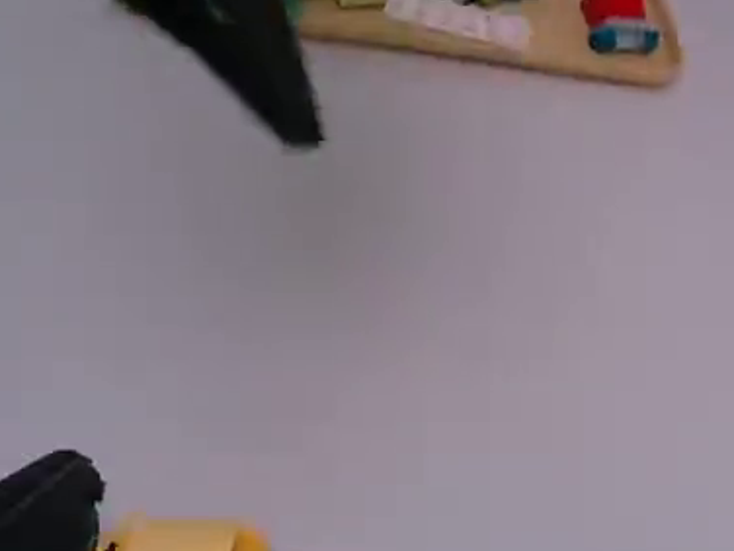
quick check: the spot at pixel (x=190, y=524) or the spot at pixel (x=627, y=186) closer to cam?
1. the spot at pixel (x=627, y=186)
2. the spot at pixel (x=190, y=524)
2. the spot at pixel (x=190, y=524)
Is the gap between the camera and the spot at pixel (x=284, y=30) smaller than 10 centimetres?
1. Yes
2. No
2. No
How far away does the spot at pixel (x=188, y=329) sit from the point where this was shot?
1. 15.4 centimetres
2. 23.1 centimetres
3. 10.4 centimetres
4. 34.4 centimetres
4. 34.4 centimetres
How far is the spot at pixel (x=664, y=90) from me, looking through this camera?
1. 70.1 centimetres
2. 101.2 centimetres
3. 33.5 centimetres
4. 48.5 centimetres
4. 48.5 centimetres
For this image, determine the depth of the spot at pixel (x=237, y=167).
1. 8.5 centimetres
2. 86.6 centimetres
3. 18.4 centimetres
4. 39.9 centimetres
4. 39.9 centimetres
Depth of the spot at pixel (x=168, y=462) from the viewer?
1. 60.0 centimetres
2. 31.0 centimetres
2. 31.0 centimetres
